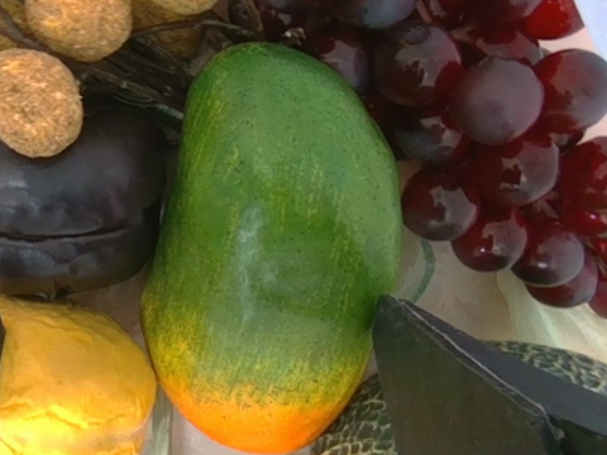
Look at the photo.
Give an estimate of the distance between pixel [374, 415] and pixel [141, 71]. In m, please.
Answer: approx. 0.101 metres
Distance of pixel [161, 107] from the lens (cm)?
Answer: approx. 15.9 centimetres
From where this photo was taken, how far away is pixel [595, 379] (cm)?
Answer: approx. 16.1 centimetres
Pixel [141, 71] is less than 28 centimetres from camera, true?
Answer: yes
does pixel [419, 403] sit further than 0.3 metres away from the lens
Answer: no
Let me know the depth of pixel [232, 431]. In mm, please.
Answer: approx. 154 millimetres
